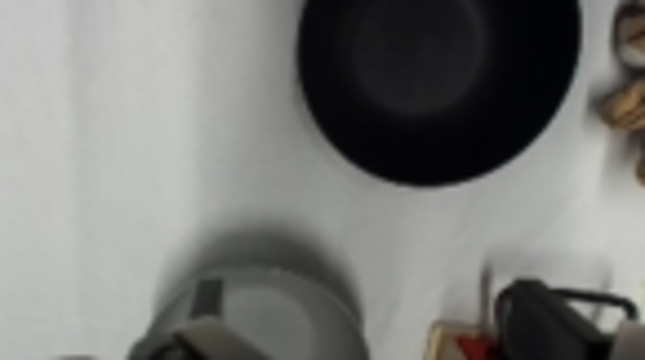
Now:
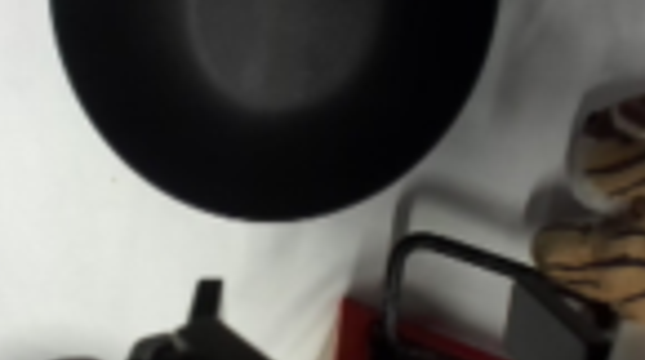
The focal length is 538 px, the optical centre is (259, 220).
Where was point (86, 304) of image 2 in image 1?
[269, 187]
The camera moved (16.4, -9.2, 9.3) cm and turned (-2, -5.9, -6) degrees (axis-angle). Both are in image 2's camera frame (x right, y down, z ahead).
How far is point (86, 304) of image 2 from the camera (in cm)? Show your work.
Match in image 1: (269, 187)
Lens distortion: small
Corrected for the turn = (269, 187) rotated by (2, 5.9, 6) degrees = (329, 172)
Parallax in x = 329 - 86 = 243 px
Pixels from centre = 329 - 259 = 70 px
Depth = (focal length × move right - pixels from centre × move ahead) / parallax = (538 × 16.4 - 70 × 9.3) / 243 = (8823.2 - 651) / 243 = 8172.2 / 243 = 33.6 cm
